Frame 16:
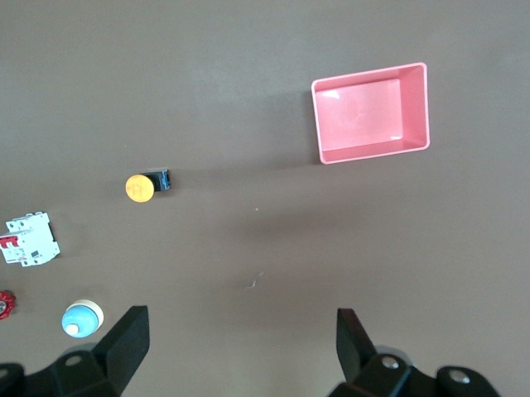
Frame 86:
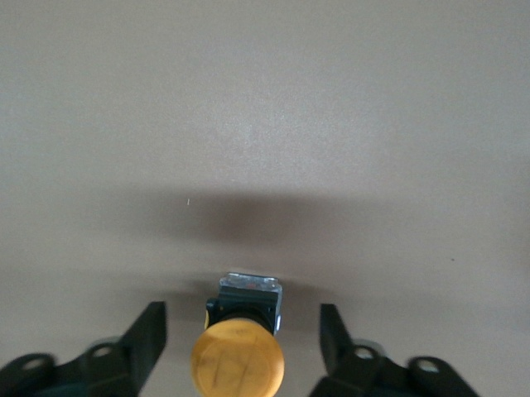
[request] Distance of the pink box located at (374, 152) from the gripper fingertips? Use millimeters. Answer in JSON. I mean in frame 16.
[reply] {"answer_mm": 343}
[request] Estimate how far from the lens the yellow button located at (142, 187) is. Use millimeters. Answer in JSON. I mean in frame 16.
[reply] {"answer_mm": 438}
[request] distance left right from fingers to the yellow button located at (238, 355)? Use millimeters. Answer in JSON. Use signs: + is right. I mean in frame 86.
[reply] {"right_mm": -1}
